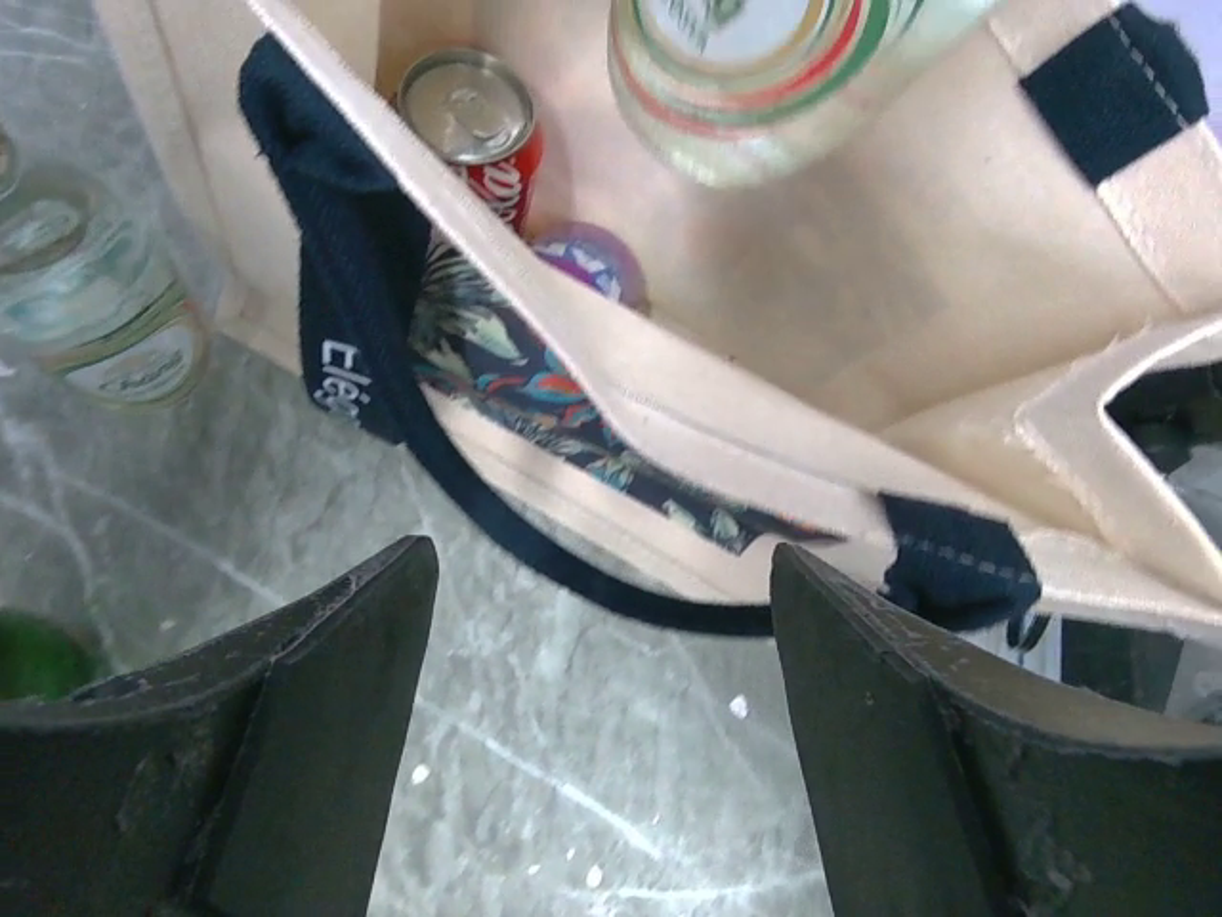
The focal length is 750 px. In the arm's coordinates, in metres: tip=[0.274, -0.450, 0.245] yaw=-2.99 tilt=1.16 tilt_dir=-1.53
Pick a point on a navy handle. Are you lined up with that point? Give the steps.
Navy handle: at (365, 251)
Going straight down, the gripper lands at: (504, 625)
Offset right in the image: about -0.058 m
Offset up in the image: about 0.082 m
Image right, in the arm's axes = (cos(yaw), sin(yaw)) = (cos(-2.99), sin(-2.99)) = (-0.989, -0.151)
Image up, in the arm's axes = (-sin(yaw), cos(yaw)) = (0.151, -0.989)
Move = offset right * image right + offset up * image up = -0.058 * (-0.989, -0.151) + 0.082 * (0.151, -0.989) = (0.070, -0.072) m
Goal = tip + move = (0.274, -0.450) + (0.070, -0.072) = (0.344, -0.522) m
Length of the move = sqrt(0.070^2 + (-0.072)^2) = 0.100 m
Lined up (within 0.02 m)? 0.100 >= 0.02, so no
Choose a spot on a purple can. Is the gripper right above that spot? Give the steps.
Purple can: at (589, 258)
Going straight down, the gripper lands at: (504, 625)
Offset right in the image: about 0.025 m
Offset up in the image: about 0.165 m
Image right, in the arm's axes = (cos(yaw), sin(yaw)) = (cos(-2.99), sin(-2.99)) = (-0.989, -0.151)
Image up, in the arm's axes = (-sin(yaw), cos(yaw)) = (0.151, -0.989)
Move = offset right * image right + offset up * image up = 0.025 * (-0.989, -0.151) + 0.165 * (0.151, -0.989) = (0.000, -0.167) m
Goal = tip + move = (0.274, -0.450) + (0.000, -0.167) = (0.274, -0.617) m
Length of the move = sqrt(0.000^2 + (-0.167)^2) = 0.167 m
Lined up (within 0.02 m)? 0.167 >= 0.02, so no
